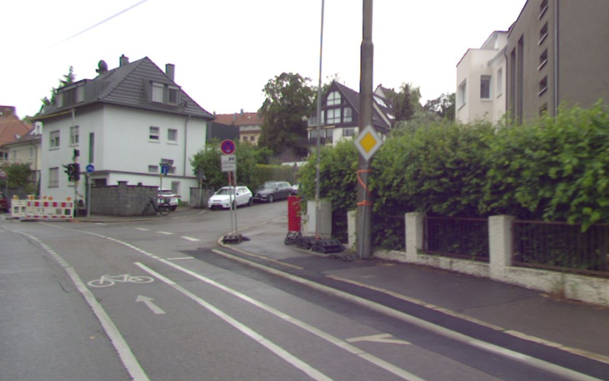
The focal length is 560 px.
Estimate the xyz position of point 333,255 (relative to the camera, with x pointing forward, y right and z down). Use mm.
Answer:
(12390, 661, 1403)

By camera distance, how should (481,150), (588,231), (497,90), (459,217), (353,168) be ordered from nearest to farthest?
1. (588,231)
2. (481,150)
3. (459,217)
4. (353,168)
5. (497,90)

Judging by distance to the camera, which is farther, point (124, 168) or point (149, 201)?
point (124, 168)

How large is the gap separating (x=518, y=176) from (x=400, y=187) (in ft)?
10.8

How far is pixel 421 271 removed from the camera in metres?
10.3

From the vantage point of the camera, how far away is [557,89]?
15459mm

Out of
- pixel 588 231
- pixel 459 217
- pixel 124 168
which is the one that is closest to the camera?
pixel 588 231

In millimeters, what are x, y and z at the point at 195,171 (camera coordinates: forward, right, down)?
(46478, -8547, -1476)

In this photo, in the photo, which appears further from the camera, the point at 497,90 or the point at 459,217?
the point at 497,90

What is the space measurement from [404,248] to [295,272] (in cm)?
239

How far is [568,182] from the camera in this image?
730 cm

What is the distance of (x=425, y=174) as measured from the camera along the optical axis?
34.4 ft

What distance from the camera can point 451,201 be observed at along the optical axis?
971 centimetres

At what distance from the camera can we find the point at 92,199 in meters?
36.6

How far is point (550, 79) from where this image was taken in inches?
612

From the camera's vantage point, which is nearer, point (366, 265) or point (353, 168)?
point (366, 265)

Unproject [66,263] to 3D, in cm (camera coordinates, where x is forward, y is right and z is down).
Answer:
(1294, -506, 153)

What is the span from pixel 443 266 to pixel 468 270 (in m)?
0.71

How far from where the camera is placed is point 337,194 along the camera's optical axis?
1365 centimetres

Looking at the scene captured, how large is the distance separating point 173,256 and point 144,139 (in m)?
31.1

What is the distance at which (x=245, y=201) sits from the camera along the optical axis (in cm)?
4084

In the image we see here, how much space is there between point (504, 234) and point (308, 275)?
3577 millimetres

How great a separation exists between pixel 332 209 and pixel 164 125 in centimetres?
3329
